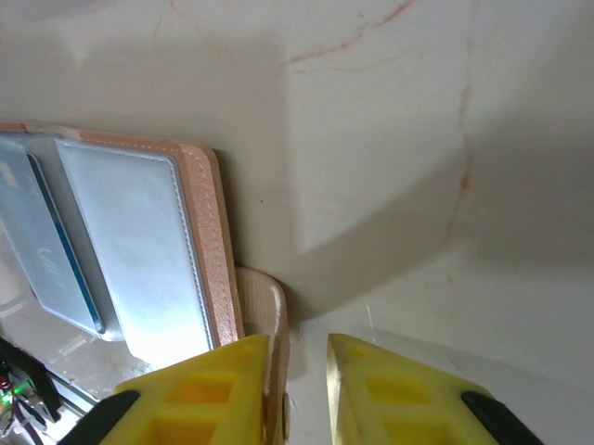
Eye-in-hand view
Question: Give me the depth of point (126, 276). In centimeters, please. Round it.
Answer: Looks like 13 centimeters.

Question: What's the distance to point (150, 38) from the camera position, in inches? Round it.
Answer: It's about 4 inches away.

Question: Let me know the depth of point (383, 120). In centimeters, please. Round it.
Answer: About 7 centimeters.

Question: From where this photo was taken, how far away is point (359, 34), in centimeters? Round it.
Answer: It's 7 centimeters away.

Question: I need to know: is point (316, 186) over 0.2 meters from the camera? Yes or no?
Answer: No

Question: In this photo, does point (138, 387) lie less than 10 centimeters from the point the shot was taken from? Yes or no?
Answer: Yes

